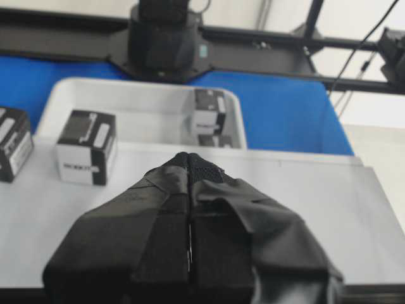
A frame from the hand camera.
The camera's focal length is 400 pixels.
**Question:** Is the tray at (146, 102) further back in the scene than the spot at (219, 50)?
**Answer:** No.

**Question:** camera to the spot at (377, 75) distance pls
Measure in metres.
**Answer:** 1.550 metres.

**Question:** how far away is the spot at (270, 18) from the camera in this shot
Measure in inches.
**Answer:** 56.5 inches.

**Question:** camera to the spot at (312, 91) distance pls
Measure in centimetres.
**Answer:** 74.7 centimetres.

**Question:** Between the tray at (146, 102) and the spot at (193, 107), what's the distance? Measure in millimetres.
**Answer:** 84 millimetres.

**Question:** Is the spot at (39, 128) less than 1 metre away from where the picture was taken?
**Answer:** Yes.

